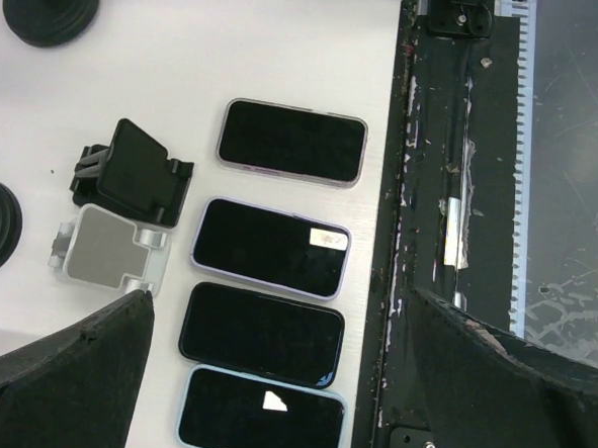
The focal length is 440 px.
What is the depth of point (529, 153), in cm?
44.6
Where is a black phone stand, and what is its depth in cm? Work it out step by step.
Location: (126, 181)
Opposite edges: (81, 157), (188, 184)
Size in the image = √((188 − 81)² + (184 − 157)²) = 110 px
Actual size ≈ 10.5 cm
Distance = focal length × actual size ÷ size in the image = 440 × 10.5 ÷ 110 = 42.0 cm
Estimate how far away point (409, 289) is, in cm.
42.5
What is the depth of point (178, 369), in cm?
41.9
